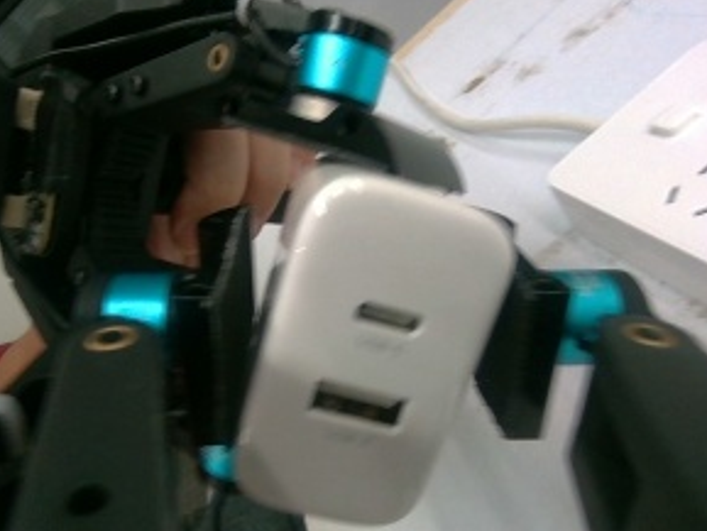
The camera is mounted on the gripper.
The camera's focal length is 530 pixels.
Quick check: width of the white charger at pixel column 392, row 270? 34 mm
